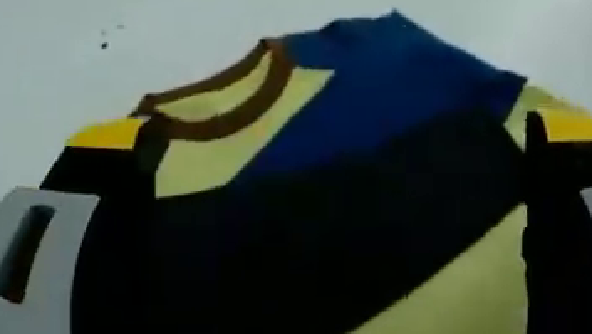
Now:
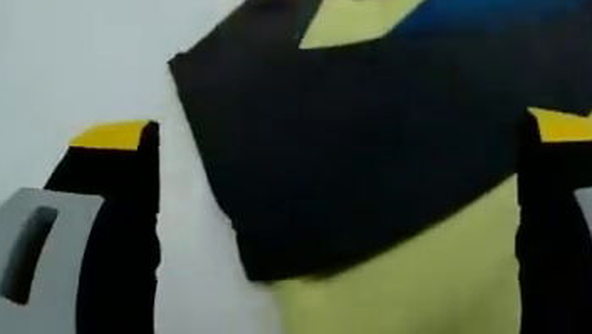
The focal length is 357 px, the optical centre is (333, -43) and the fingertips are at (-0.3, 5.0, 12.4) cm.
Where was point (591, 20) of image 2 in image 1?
[477, 131]
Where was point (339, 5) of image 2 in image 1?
[185, 151]
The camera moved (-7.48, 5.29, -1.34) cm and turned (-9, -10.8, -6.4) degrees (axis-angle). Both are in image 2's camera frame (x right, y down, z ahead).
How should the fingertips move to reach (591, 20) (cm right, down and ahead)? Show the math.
In image 1: (477, 131)
Lens distortion: too large to triangulate
Depth by eye ≈ 21.7 cm
Right of the camera ≈ 19.7 cm
Down from the camera ≈ 4.9 cm
Offset = (right, down, depth) - fingertips = (19.7, 4.9, 21.7) - (-0.3, 5.0, 12.4) = (20.0, -0.1, 9.3) cm
Would closing now pinch that exact spot? no
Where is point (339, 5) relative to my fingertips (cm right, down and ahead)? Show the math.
In image 1: (185, 151)
Lens distortion: too large to triangulate
Depth by eye ≈ 25.0 cm
Right of the camera = (x - centre x) · depth / focal length = (339 - 333) · 25.0 / 357 = 0.4 cm
Down from the camera = (y - centre y) · depth / focal length = (5 - (-43)) · 25.0 / 357 = 3.4 cm
Offset = (right, down, depth) - fingertips = (0.4, 3.4, 25.0) - (-0.3, 5.0, 12.4) = (0.7, -1.6, 12.6) cm
Would closing now pinch that exact spot? no
